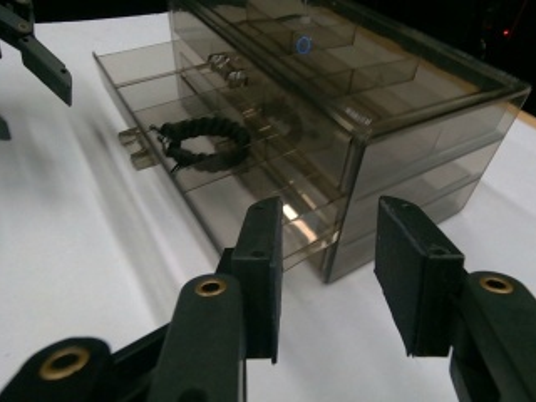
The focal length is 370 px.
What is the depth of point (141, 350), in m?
0.064
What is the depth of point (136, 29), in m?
0.466
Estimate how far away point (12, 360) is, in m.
0.171
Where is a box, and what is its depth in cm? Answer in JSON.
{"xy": [352, 113], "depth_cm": 16.2}
